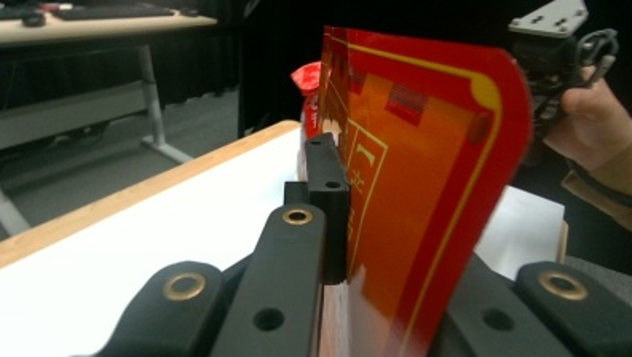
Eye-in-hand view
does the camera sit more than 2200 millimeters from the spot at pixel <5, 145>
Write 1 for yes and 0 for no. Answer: 0
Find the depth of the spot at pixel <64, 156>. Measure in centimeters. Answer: 183.7 centimeters
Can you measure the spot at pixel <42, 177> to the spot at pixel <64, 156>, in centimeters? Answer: 20.8 centimeters
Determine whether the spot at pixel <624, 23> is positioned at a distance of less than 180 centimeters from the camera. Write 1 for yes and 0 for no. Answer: 1
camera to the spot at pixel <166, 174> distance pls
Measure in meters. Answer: 0.583 meters
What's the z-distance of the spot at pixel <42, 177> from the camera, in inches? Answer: 65.4 inches
